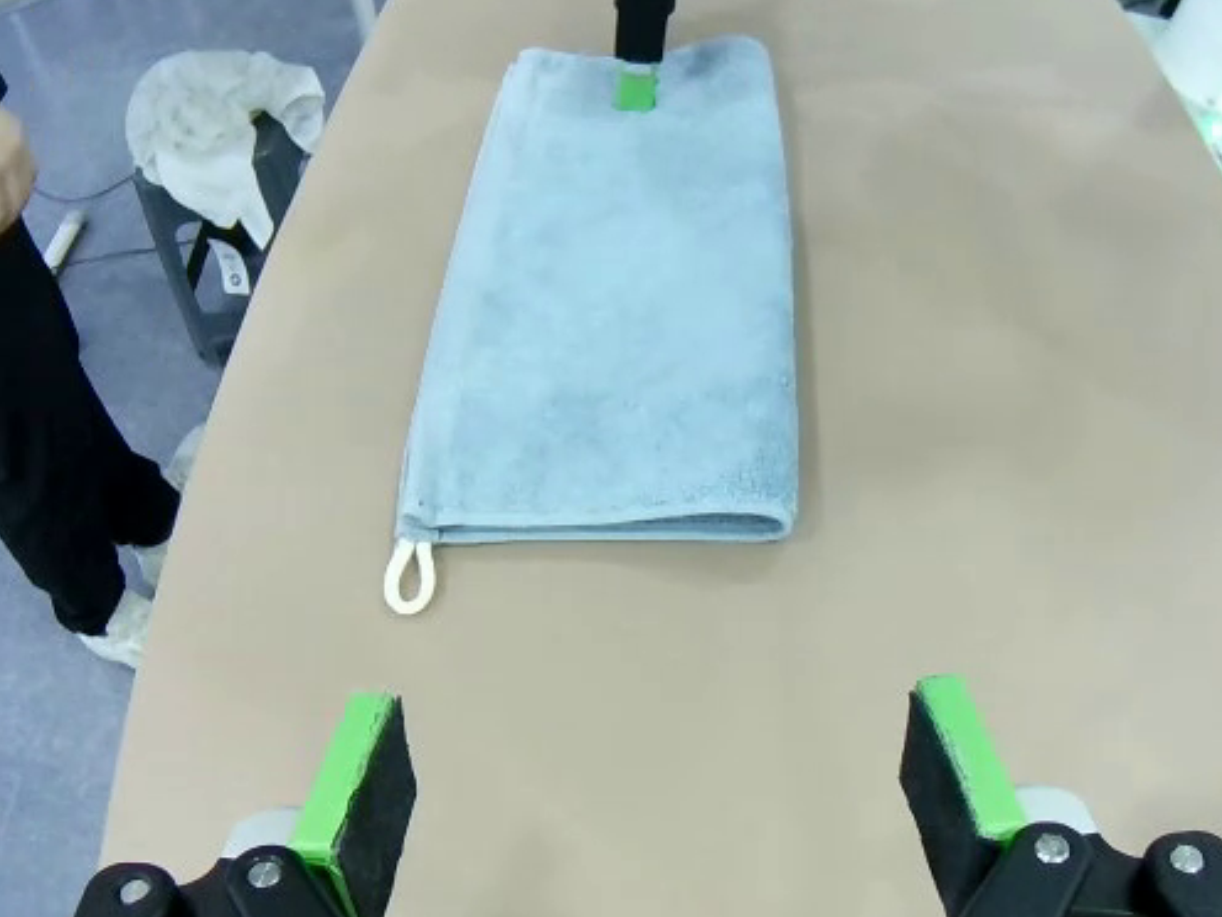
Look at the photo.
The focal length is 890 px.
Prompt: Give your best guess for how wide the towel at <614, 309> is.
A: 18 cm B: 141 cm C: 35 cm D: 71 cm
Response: A

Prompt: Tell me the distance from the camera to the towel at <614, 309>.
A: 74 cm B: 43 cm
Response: B

